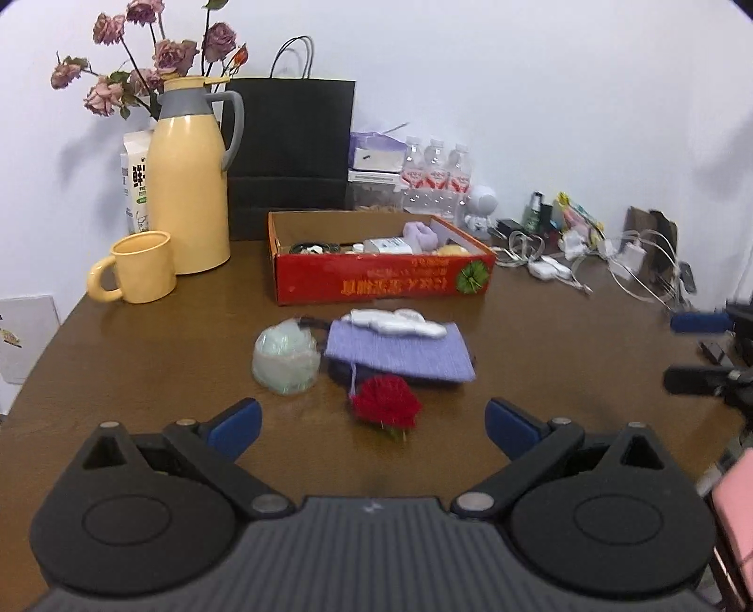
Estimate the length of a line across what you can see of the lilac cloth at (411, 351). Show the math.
Physical size ~ 14.1 cm
Opposite edges: (325, 349), (468, 353)
Apparent size = sqrt((468 - 325)**2 + (353 - 349)**2) = 143 px
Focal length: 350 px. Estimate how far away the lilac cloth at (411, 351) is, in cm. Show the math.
Distance from the camera = focal length * physical size / apparent size = 350 * 14.1 / 143 = 34.5 cm
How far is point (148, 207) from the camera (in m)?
0.443
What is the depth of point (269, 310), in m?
0.436
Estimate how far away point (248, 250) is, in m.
0.601
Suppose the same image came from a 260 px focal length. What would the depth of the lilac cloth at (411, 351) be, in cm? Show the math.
Distance from the camera = focal length * physical size / apparent size = 260 * 14.1 / 143 = 25.6 cm
